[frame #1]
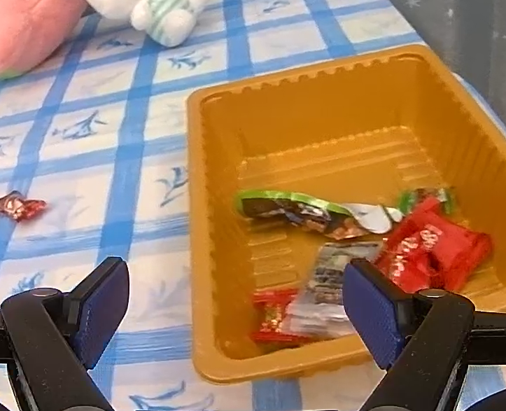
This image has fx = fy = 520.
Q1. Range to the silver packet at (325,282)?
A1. about 12.3 in

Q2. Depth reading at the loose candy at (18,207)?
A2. about 17.7 in

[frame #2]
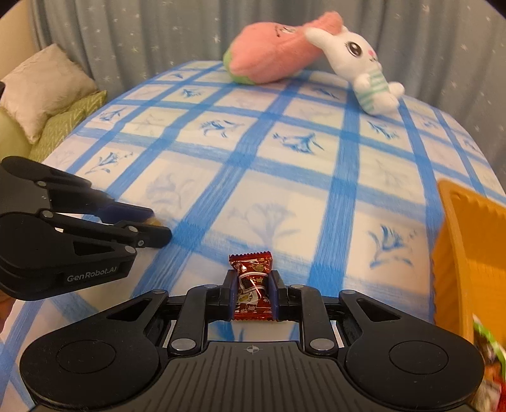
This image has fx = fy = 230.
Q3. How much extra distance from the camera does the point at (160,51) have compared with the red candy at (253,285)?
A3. about 19.8 in

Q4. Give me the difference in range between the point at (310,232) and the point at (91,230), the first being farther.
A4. about 3.7 in

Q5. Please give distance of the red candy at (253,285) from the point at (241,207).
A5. about 3.9 in

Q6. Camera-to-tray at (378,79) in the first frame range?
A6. about 17.3 in

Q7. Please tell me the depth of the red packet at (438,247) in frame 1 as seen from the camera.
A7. about 12.7 in

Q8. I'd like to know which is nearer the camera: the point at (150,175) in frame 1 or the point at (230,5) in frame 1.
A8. the point at (150,175) in frame 1

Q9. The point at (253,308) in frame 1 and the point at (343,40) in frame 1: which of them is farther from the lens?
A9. the point at (343,40) in frame 1

